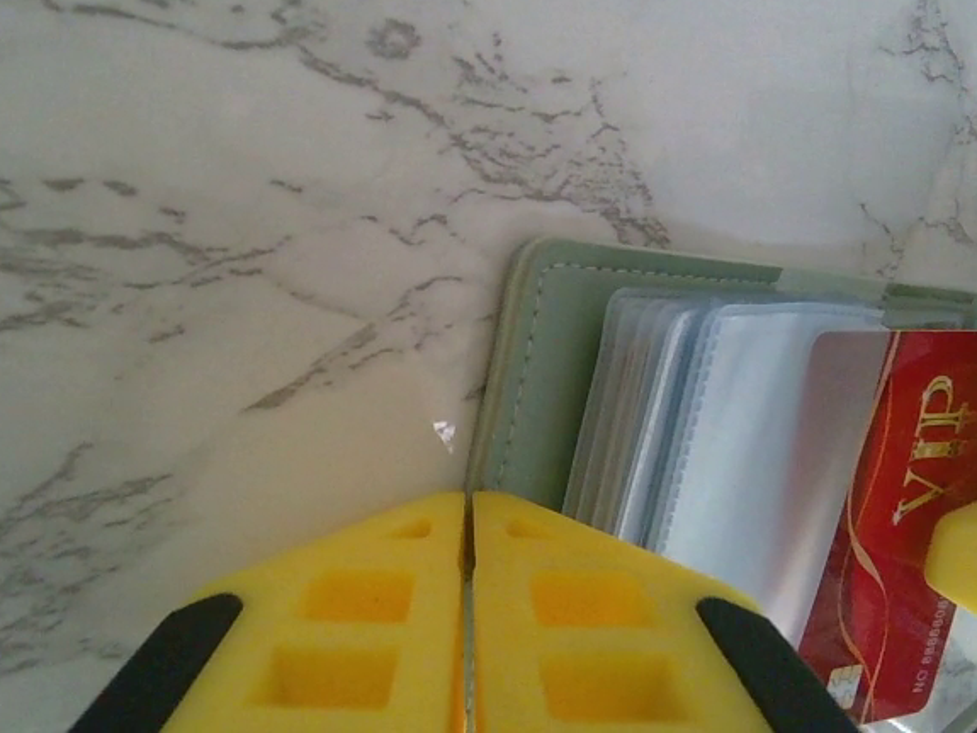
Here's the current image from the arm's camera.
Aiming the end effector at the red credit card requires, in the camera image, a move down.
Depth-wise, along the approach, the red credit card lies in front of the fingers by 1.6 cm.
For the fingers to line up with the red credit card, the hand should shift 8.1 cm to the right.
